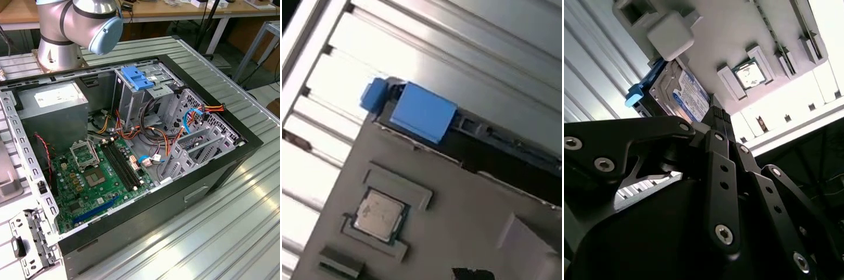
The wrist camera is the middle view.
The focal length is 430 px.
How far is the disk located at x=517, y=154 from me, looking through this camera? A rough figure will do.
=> about 20 cm
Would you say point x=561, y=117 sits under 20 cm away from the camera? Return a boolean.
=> false
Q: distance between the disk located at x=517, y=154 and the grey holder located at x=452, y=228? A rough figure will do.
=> about 16 cm
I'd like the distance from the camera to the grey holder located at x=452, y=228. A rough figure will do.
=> about 35 cm
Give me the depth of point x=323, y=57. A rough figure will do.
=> about 36 cm
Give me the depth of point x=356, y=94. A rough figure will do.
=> about 36 cm
